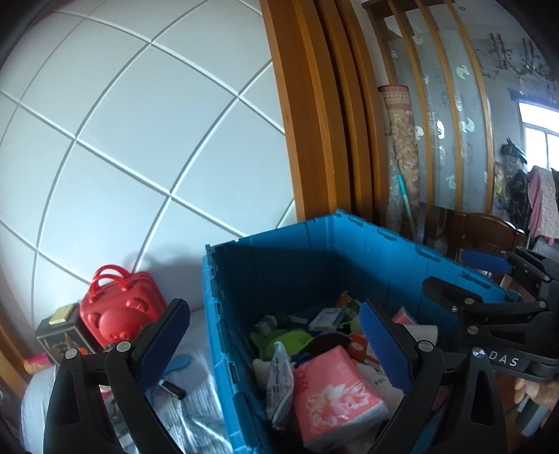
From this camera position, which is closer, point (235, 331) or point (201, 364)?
point (235, 331)

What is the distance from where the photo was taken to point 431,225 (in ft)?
3.816

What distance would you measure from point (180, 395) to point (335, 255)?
598mm

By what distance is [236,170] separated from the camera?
715mm

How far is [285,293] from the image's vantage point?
24.89 inches

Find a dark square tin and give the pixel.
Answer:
(60, 337)

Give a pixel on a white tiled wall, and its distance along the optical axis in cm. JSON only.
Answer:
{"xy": [139, 139], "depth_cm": 52.7}

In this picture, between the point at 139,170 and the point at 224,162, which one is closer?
the point at 139,170

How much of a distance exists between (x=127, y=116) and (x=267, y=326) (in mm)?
781

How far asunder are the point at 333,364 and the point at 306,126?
0.703m

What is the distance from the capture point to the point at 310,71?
605 millimetres

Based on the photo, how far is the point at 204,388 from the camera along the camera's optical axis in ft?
1.427

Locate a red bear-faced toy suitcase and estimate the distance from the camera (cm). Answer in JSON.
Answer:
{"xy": [118, 310], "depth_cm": 47.6}

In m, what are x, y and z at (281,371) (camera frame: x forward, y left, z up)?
(0.213, -0.007, -0.152)

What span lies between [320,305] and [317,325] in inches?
6.40

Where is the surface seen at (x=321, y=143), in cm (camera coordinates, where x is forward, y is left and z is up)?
(71.6, -16.8, 34.7)

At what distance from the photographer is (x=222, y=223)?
744 mm

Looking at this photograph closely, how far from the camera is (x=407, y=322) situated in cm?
30.7

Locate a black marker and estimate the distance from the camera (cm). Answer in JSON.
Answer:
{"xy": [173, 388], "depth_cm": 40.2}

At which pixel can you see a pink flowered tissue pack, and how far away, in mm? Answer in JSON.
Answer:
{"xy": [335, 390], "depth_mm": 173}

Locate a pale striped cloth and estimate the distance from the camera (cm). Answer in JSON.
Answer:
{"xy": [196, 415], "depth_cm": 35.5}

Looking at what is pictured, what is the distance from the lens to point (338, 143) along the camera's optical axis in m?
0.701

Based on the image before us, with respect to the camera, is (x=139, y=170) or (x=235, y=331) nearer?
(x=235, y=331)
